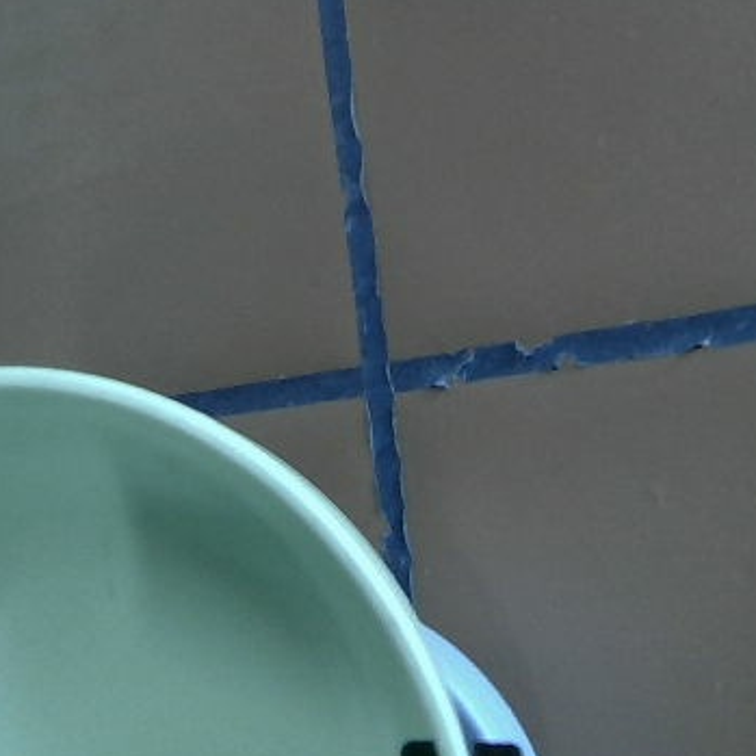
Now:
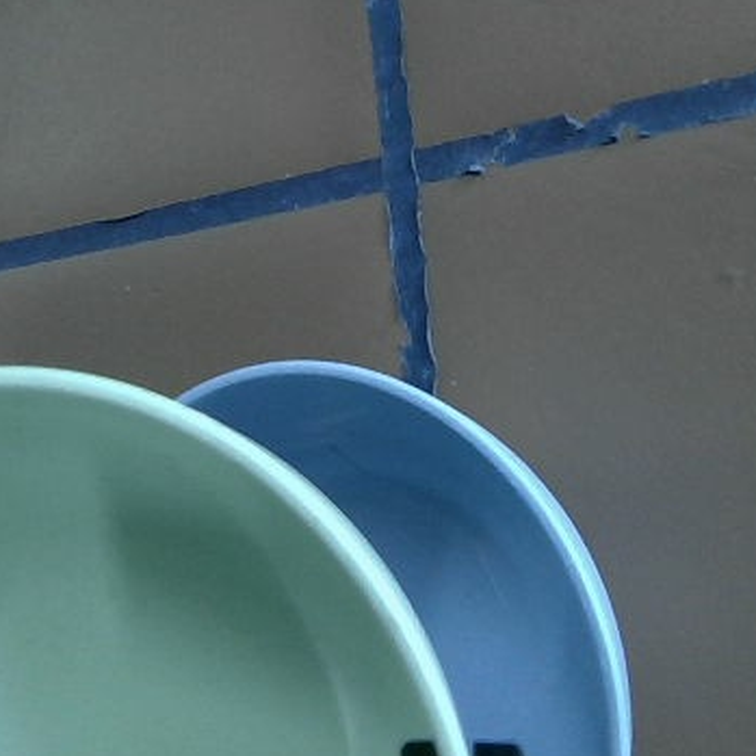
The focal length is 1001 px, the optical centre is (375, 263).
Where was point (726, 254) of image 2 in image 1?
[651, 475]
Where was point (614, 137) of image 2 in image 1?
[555, 365]
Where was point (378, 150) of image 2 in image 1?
[358, 360]
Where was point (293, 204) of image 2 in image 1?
[287, 403]
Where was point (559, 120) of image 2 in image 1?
[510, 346]
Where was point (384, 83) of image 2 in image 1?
[362, 301]
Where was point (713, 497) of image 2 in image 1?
[644, 686]
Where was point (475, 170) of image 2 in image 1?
[440, 384]
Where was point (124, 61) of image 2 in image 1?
[139, 263]
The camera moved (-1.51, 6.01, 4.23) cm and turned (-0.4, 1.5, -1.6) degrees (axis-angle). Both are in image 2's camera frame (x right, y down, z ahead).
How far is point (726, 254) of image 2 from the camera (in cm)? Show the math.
In image 1: (651, 475)
Lens distortion: small
Corrected for the turn = (651, 475) rotated by (0.4, -1.5, 1.6) degrees = (617, 473)
Shift in y = 473 − 254 = 219 px
Pixels from centre = 473 − 263 = 210 px
Depth = (focal length × move down − pixels from centre × move ahead) / shift = (1001 × 6.01 − 210 × 4.23) / 219 = (6016.01 − 888.3) / 219 = 5127.71 / 219 = 23.4 cm
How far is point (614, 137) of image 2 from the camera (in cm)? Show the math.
In image 1: (555, 365)
Lens distortion: small
Corrected for the turn = (555, 365) rotated by (0.4, -1.5, 1.6) degrees = (525, 362)
Shift in y = 362 − 137 = 225 px
Pixels from centre = 362 − 263 = 99 px
Depth = (focal length × move down − pixels from centre × move ahead) / shift = (1001 × 6.01 − 99 × 4.23) / 225 = (6016.01 − 418.77) / 225 = 5597.24 / 225 = 24.9 cm
